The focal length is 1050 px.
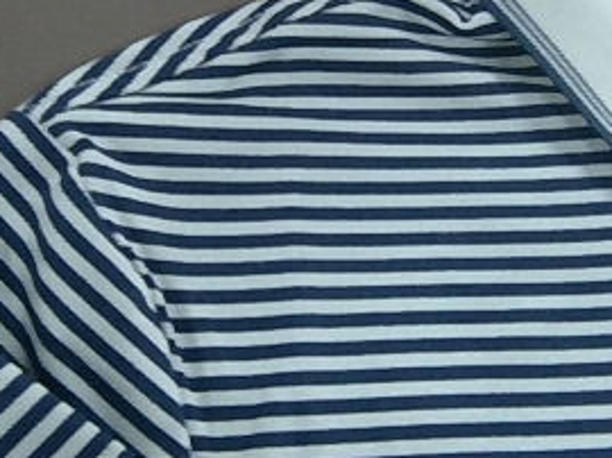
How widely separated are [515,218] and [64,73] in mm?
111

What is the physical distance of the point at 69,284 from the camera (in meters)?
0.220

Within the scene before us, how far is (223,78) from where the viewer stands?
9.70 inches

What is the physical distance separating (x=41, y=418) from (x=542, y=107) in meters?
0.137

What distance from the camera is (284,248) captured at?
0.782ft

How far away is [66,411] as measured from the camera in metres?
0.213

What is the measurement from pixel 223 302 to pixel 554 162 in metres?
0.088

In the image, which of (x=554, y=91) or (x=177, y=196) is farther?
(x=554, y=91)

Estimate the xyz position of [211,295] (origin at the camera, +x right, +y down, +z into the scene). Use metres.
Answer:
(-0.021, 0.015, 0.233)

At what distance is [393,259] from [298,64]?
0.051 metres

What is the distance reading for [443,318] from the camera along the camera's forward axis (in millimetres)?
240

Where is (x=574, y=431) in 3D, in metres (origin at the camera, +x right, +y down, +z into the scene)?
(0.059, 0.045, 0.236)

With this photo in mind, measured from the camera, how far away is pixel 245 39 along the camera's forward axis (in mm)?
247

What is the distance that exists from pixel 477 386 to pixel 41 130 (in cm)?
11.1

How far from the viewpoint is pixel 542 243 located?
0.250m

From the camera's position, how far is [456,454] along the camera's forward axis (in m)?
0.230

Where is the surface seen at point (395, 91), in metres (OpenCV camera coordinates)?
(0.022, -0.033, 0.254)

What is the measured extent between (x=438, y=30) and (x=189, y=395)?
106mm

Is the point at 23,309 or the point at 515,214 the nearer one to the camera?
the point at 23,309

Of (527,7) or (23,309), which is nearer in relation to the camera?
(23,309)

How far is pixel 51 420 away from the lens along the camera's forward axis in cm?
21.2
